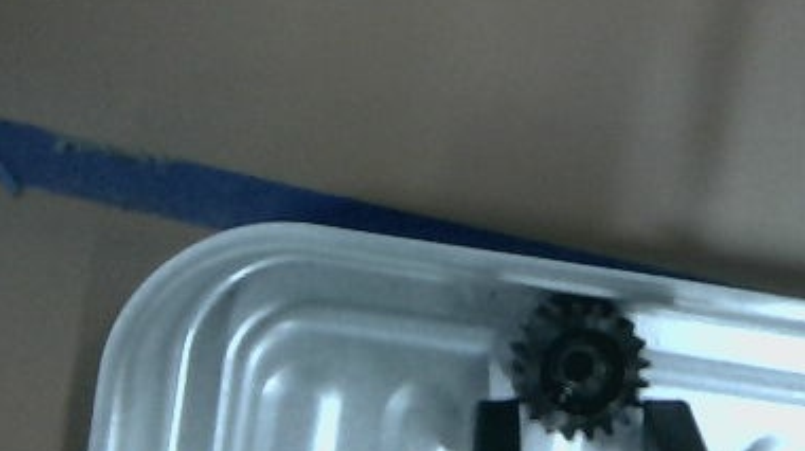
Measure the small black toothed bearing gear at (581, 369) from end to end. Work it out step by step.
Physical size ≈ 2.1 cm
Opposite edges: (526, 319), (625, 409)
Size in the image = sqrt((625 - 526)^2 + (409 - 319)^2) = 134 px
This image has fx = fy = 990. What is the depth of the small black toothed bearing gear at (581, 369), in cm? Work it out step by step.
Depth = focal length * physical size / size in the image = 990 * 2.1 / 134 = 15.5 cm
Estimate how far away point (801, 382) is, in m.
0.17
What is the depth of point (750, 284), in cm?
16.6
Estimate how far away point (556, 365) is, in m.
0.16
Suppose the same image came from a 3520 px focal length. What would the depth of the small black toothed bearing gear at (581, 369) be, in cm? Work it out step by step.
Depth = focal length * physical size / size in the image = 3520 * 2.1 / 134 = 55.2 cm
